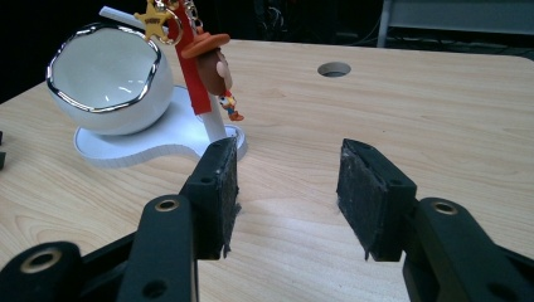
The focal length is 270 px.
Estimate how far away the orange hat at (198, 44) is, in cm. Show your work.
True span: about 3.4 cm
Edge pixels: (182, 51), (225, 34)
Span in pixels = sqrt((225 - 182)^2 + (51 - 34)^2) = 46 px
Distance from the camera = focal length * true span / span in pixels = 270 * 3.4 / 46 = 20.0 cm
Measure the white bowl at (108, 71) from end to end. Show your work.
True span: about 13.1 cm
Edge pixels: (69, 38), (153, 122)
Span in pixels = sqrt((153 - 69)^2 + (122 - 38)^2) = 119 px
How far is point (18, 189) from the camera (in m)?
0.321
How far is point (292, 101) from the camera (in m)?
0.373
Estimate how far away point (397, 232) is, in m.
0.075
